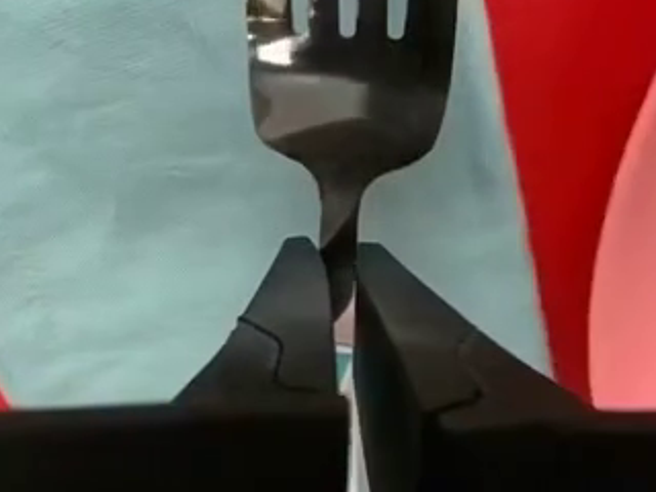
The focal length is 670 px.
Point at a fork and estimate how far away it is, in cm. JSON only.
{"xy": [349, 87], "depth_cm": 10.2}
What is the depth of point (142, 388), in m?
0.153
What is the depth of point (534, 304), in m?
0.142
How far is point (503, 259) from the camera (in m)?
0.137
